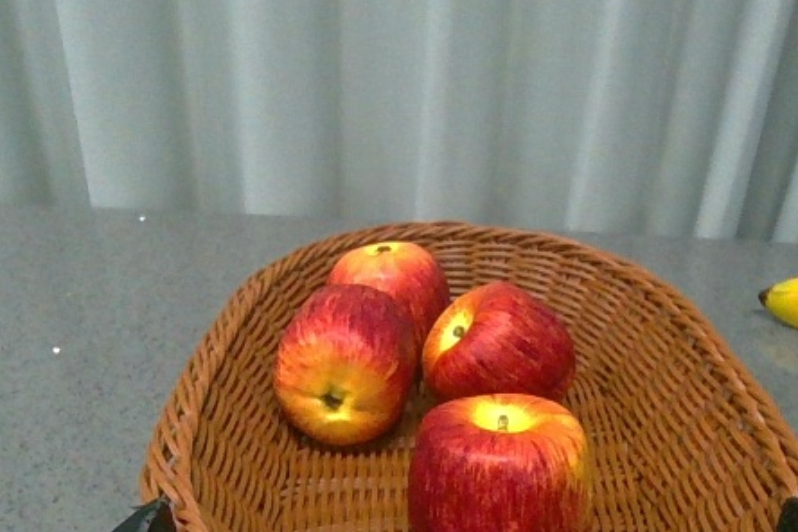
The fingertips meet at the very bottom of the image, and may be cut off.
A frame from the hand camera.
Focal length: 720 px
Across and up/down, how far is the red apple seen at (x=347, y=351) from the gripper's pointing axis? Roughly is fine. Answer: 3 centimeters left / 8 centimeters down.
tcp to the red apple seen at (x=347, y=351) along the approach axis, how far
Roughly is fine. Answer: 19 centimeters.
